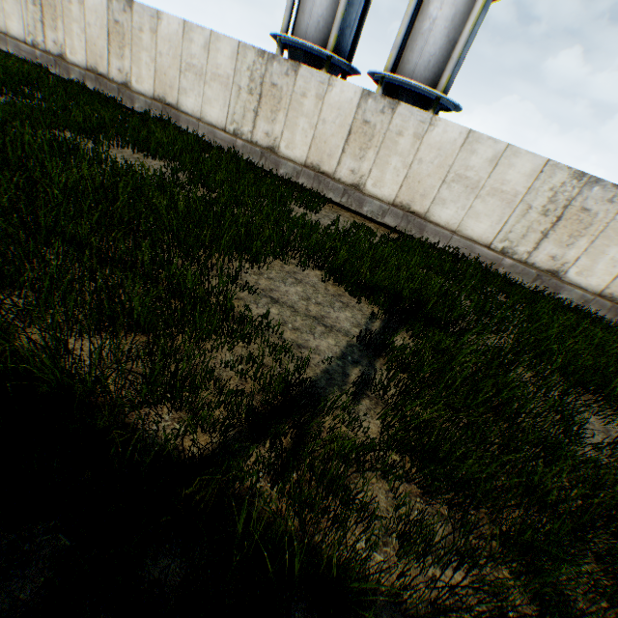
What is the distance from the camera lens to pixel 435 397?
3.89 meters

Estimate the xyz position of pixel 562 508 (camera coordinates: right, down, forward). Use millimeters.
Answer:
(2733, 2150, 3332)

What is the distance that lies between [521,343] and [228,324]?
5.82 metres

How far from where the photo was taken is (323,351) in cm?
441

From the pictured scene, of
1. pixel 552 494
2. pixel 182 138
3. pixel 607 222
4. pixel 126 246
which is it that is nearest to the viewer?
pixel 552 494

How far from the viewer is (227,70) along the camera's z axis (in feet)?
37.9

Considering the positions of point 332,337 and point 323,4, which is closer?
point 332,337

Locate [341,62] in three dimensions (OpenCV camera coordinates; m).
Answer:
(1.64, -12.51, 15.66)

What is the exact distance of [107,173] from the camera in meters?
5.98

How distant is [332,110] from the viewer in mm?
10789

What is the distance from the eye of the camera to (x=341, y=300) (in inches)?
230

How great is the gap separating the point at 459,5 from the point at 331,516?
18953mm

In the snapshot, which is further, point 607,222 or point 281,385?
point 607,222

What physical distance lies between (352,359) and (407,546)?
2.36 metres

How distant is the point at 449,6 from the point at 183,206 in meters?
15.4

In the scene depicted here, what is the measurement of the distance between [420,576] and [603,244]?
11.6 meters

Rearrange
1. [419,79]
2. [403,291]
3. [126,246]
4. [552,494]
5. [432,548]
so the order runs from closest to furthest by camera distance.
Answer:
[432,548], [552,494], [126,246], [403,291], [419,79]

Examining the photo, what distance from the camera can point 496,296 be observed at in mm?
9070

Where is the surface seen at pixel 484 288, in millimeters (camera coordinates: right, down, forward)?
(5007, -593, 8828)

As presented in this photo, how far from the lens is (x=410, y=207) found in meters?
11.1

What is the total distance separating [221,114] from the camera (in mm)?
12266

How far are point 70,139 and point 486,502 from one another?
9.50 meters

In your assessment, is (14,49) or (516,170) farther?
(14,49)
